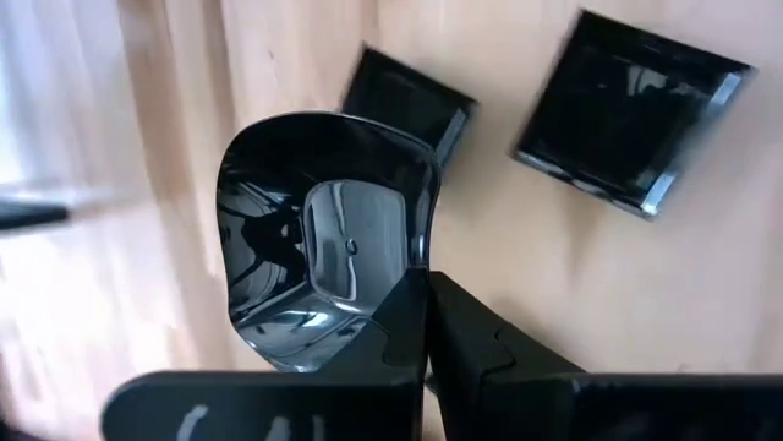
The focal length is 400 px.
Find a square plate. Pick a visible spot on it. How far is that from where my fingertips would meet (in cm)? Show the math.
Where the fingertips would meet: at (430, 293), depth ≈ 11.0 cm
Square plate: at (640, 90), depth ≈ 15.5 cm
Forward = object depth - fingertip depth = 15.5 - 11.0 = 4.5 cm
Right of the fingertips ≈ 8.7 cm
Down from the fingertips ≈ -7.2 cm
Distance = sqrt(forward^2 + right^2 + down^2) = sqrt(4.5^2 + 8.7^2 + (-7.2)^2) = 12.2 cm
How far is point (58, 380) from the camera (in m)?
0.397
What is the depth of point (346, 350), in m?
0.064
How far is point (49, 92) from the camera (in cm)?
30.4
